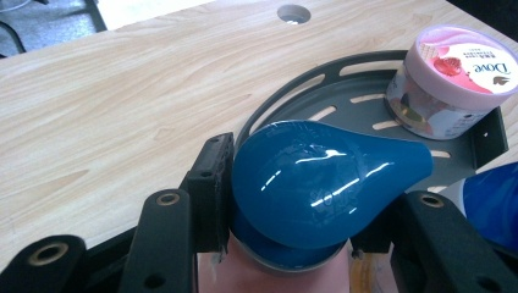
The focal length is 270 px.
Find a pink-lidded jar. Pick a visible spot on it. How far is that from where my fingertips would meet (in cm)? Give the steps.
Where the fingertips would meet: at (281, 164), depth ≈ 11.4 cm
Pink-lidded jar: at (453, 82), depth ≈ 22.1 cm
Ahead = object depth - fingertip depth = 22.1 - 11.4 = 10.7 cm
Right of the fingertips ≈ 15.4 cm
Down from the fingertips ≈ -6.2 cm
Straight-line distance = √(ahead² + right² + down²) = √(10.7² + 15.4² + (-6.2)²) = 19.8 cm
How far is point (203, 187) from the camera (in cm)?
7.5
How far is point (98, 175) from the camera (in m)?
0.236
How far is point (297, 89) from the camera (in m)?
0.291
